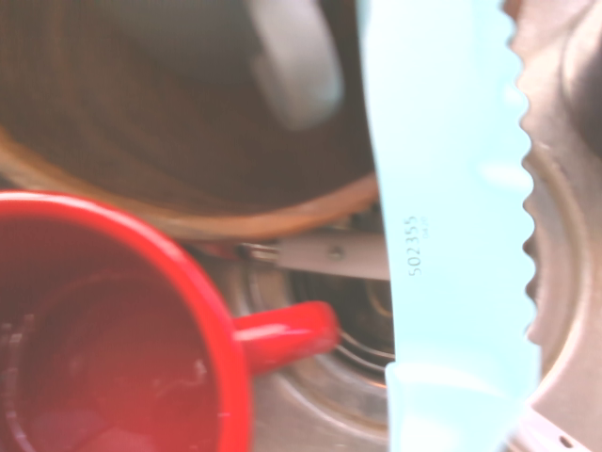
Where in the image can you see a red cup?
[103,330]

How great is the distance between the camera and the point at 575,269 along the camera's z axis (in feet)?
0.72

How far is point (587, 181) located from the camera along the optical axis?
0.21 metres

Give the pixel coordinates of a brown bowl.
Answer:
(189,140)

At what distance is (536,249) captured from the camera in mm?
217

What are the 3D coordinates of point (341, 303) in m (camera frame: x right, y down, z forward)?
(0.015, 0.031, 0.215)

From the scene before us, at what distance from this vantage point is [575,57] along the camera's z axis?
0.21 metres

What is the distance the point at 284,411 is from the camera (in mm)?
215

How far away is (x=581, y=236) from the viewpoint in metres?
0.22

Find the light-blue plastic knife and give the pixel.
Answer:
(451, 227)

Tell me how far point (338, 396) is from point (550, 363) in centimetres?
8.0

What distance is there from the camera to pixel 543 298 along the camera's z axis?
0.713 feet

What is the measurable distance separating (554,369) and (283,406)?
0.10 meters

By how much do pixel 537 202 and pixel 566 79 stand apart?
47 millimetres

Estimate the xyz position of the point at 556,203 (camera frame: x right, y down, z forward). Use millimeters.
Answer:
(96, -6, 218)

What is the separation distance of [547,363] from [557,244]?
0.147ft

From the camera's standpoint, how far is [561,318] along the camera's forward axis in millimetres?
216
